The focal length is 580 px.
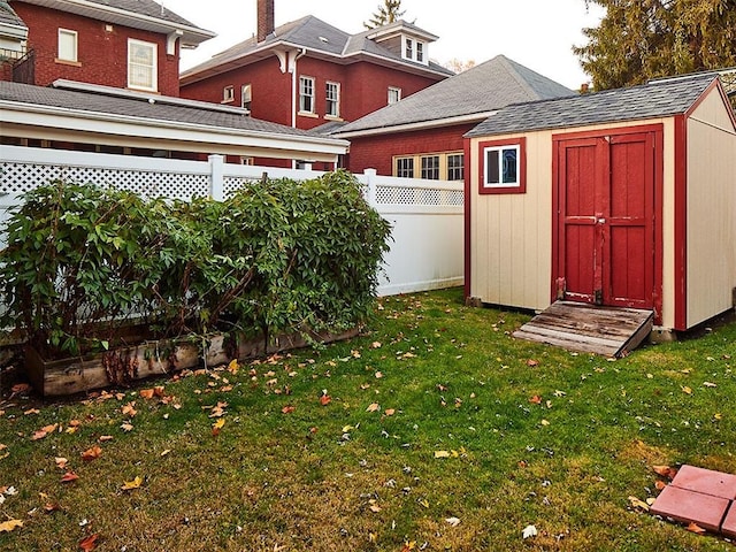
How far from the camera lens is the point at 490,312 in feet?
27.2

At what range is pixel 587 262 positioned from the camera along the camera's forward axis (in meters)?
7.33

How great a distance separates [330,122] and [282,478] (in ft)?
61.1

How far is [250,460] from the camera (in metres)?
3.55

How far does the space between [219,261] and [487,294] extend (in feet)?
14.4

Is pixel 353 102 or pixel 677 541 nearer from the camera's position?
pixel 677 541

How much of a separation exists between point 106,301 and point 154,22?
13.9m

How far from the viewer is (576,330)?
259 inches

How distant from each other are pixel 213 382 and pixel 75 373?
108 centimetres

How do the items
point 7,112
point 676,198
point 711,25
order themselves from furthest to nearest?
point 711,25
point 7,112
point 676,198

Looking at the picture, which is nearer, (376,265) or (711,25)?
(376,265)

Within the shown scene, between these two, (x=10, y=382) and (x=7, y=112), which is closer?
(x=10, y=382)

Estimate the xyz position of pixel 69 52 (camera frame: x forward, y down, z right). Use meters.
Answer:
(15.08, -5.79, -7.73)

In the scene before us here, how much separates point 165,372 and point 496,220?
200 inches

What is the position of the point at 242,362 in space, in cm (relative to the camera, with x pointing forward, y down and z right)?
(568, 85, -123)

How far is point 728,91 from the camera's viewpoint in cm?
1013

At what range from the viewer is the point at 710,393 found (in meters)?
4.66

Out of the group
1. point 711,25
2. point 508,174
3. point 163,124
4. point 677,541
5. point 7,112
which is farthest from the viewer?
point 711,25

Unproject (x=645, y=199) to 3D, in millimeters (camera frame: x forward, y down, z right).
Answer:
(6797, -893, 3243)

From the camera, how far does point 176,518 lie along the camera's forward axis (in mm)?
2906

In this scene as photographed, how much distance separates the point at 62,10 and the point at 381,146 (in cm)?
891

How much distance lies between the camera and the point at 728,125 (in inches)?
307

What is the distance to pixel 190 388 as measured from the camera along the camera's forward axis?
484 cm
